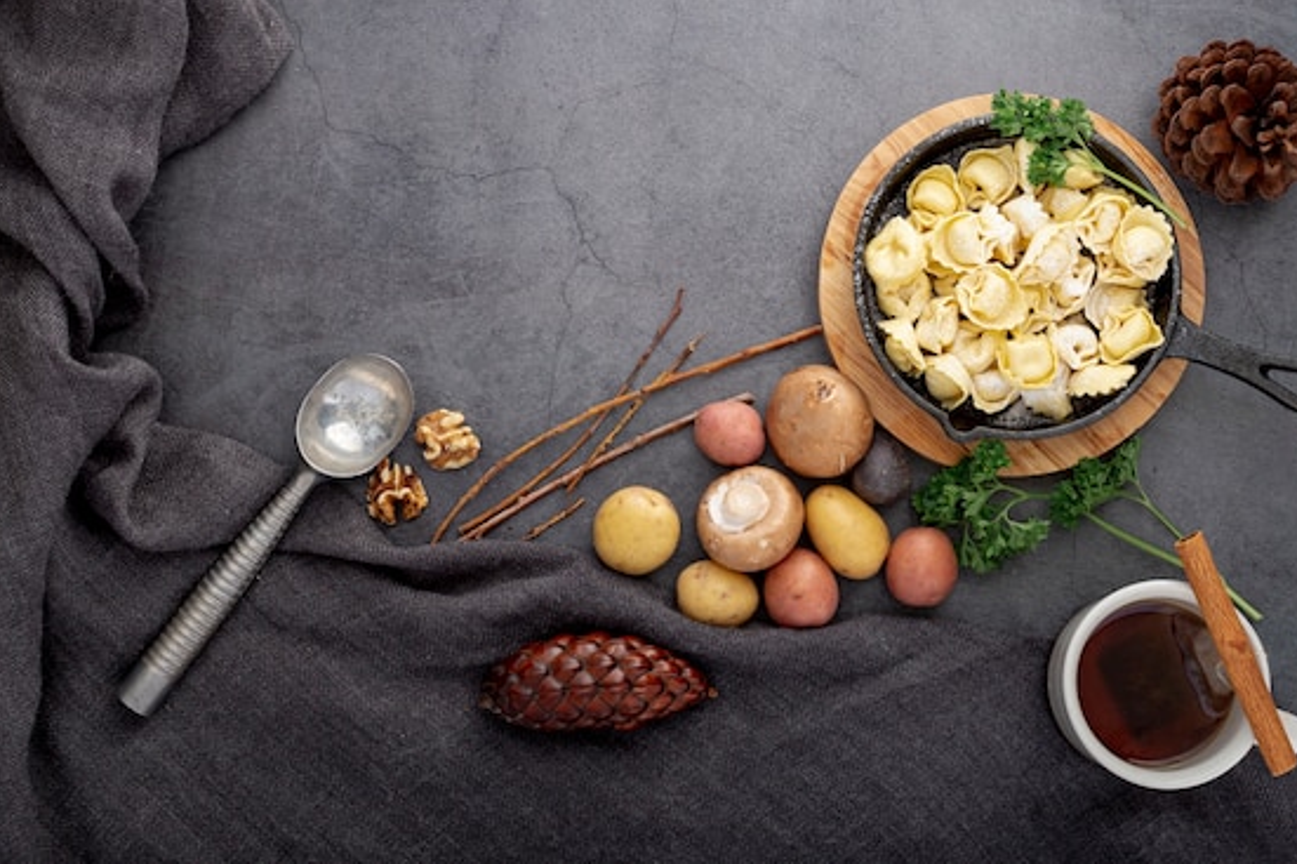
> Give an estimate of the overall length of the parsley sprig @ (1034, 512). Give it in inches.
7.2
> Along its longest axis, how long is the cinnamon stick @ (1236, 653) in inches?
4.6
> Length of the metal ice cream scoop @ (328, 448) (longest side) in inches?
8.7
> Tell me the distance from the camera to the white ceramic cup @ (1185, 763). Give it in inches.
34.5
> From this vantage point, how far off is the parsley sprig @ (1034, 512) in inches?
37.3
